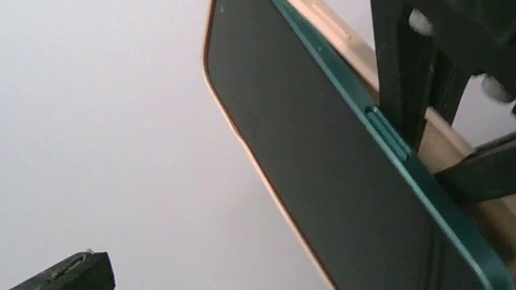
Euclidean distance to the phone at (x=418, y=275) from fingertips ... 0.03 meters
